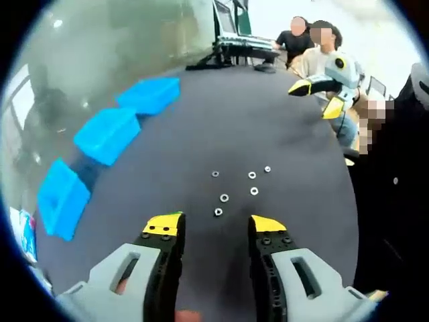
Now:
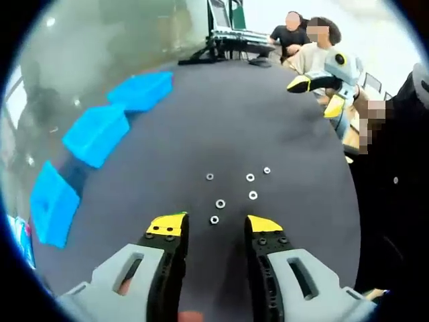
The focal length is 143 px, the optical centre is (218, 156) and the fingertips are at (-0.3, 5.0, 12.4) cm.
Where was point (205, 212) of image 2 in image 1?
[210, 206]
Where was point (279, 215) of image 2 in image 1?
[278, 211]
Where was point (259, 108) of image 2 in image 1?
[262, 112]
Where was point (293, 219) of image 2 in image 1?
[293, 216]
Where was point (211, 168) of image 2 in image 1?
[215, 167]
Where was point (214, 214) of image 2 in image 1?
[218, 206]
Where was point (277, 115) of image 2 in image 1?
[279, 119]
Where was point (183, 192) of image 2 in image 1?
[189, 188]
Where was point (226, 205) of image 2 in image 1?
[229, 199]
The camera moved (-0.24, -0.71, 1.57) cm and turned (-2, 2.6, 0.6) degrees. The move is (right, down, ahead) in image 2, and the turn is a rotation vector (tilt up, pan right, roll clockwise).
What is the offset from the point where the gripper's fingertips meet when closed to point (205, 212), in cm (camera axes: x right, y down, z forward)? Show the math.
In image 1: (210, 206)
Lens distortion: too large to triangulate
Depth by eye: about 14.2 cm
Right of the camera: about -1.4 cm
Down from the camera: about 6.0 cm
Offset = (right, down, depth) - fingertips = (-1.4, 6.0, 14.2) - (-0.3, 5.0, 12.4) = (-1.1, 1.0, 1.8) cm
Would closing now pinch that exact spot? no
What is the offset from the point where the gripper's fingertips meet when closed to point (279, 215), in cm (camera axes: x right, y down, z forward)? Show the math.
In image 1: (278, 211)
Lens distortion: too large to triangulate
Depth by eye: about 13.5 cm
Right of the camera: about 6.5 cm
Down from the camera: about 6.4 cm
Offset = (right, down, depth) - fingertips = (6.5, 6.4, 13.5) - (-0.3, 5.0, 12.4) = (6.8, 1.4, 1.1) cm
Would closing now pinch that exact spot? no
